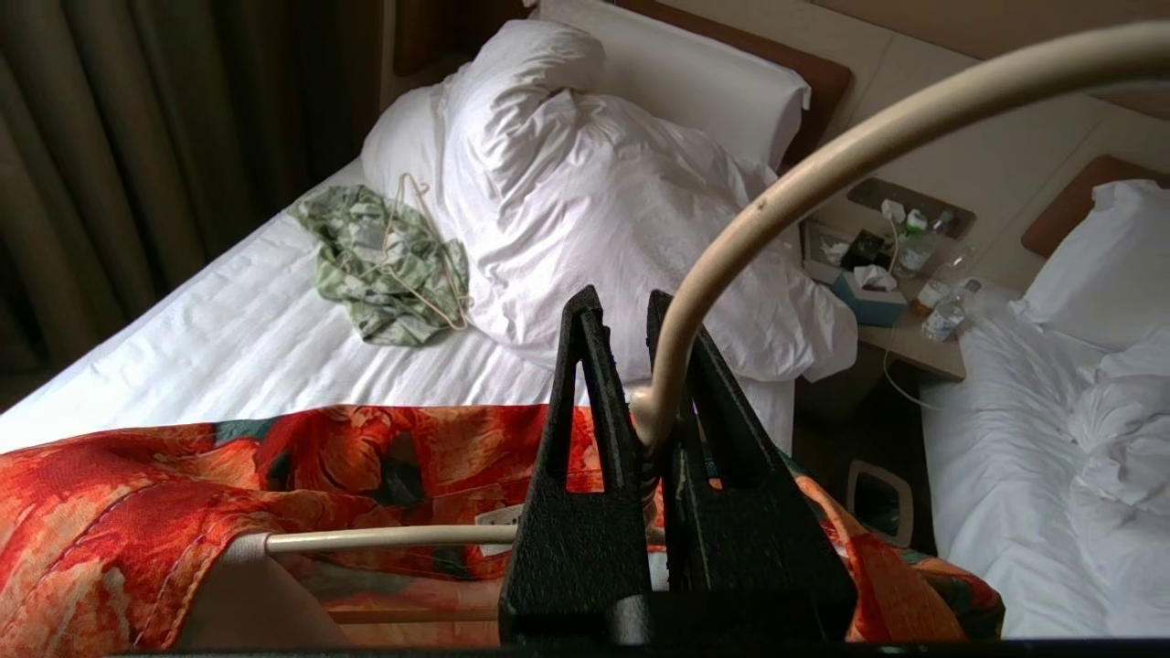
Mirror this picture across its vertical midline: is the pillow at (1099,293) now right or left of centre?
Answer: Left.
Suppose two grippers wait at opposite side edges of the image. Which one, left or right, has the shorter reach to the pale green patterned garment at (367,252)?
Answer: Left.
